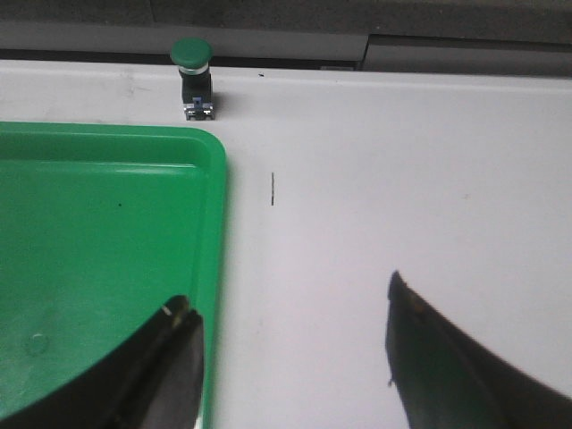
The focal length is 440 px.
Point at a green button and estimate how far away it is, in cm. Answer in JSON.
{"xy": [191, 53], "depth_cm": 40.4}
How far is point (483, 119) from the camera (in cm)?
48.4
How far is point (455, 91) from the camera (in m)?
0.506
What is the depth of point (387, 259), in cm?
38.4
